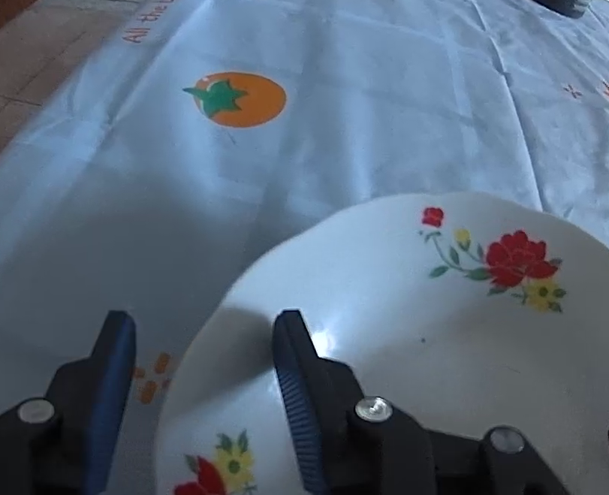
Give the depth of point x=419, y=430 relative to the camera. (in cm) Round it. Roughly 8 centimetres.
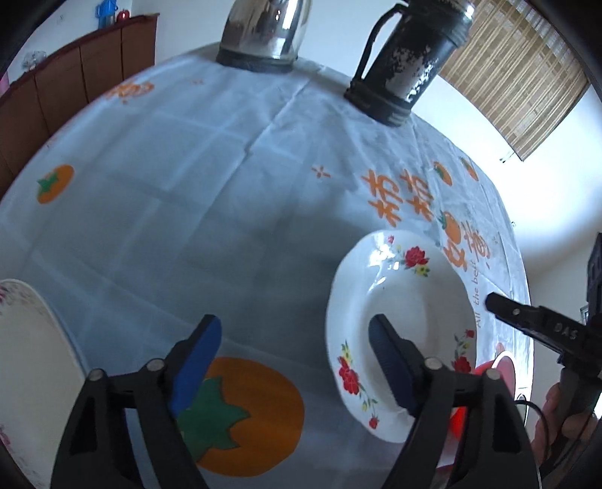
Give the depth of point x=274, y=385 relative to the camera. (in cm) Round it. Roughly 13 centimetres.
